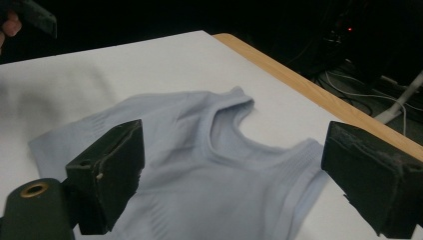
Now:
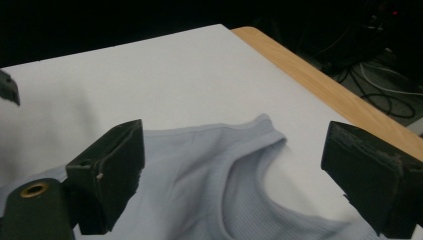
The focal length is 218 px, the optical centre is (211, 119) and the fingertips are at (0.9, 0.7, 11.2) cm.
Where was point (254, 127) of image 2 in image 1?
[231, 94]
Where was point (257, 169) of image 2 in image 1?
[234, 120]
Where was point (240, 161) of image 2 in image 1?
[222, 112]
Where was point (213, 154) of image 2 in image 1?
[202, 107]
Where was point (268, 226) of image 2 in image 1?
[242, 150]
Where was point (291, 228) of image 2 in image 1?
[258, 150]
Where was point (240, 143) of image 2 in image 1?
[221, 101]
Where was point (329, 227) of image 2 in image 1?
[284, 150]
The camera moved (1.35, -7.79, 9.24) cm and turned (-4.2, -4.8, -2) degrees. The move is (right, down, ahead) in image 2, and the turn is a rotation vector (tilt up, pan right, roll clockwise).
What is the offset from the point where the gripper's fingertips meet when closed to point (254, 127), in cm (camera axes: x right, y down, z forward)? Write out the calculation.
Match in image 1: (231, 94)
Lens distortion: small
With the camera's turn undone = (231, 94) rotated by (4.2, 4.8, 2) degrees = (251, 78)
Parallax in y = 78 - 127 = -49 px
Pixels from centre = 78 - 119 = -41 px
Depth = (focal length * move down - pixels from centre * move ahead) / parallax = (218 * (-7.79) - (-41) * 9.24) / (-49) = (-1698.22 - (-378.84)) / (-49) = -1319.38 / (-49) = 26.9 cm
Right of the camera = (x - centre x) * depth / focal length = (254 - 211) * 26.9 / 218 = 5.3 cm
Down from the camera = (y - centre y) * depth / focal length = (127 - 119) * 26.9 / 218 = 1.0 cm
Offset = (right, down, depth) - fingertips = (5.3, 1.0, 26.9) - (0.9, 0.7, 11.2) = (4.4, 0.3, 15.7) cm
Would the fingertips close on that exact spot? no
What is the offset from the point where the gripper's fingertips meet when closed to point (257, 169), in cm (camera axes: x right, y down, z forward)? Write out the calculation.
Match in image 1: (234, 120)
Lens distortion: small
With the camera's turn undone = (234, 120) rotated by (4.2, 4.8, 2) degrees = (253, 105)
Parallax in y = 105 - 169 = -64 px
Pixels from centre = 105 - 119 = -14 px
Depth = (focal length * move down - pixels from centre * move ahead) / parallax = (218 * (-7.79) - (-14) * 9.24) / (-64) = (-1698.22 - (-129.36)) / (-64) = -1568.86 / (-64) = 24.5 cm
Right of the camera = (x - centre x) * depth / focal length = (257 - 211) * 24.5 / 218 = 5.2 cm
Down from the camera = (y - centre y) * depth / focal length = (169 - 119) * 24.5 / 218 = 5.6 cm
Offset = (right, down, depth) - fingertips = (5.2, 5.6, 24.5) - (0.9, 0.7, 11.2) = (4.3, 4.9, 13.3) cm
Would the fingertips close on that exact spot? no
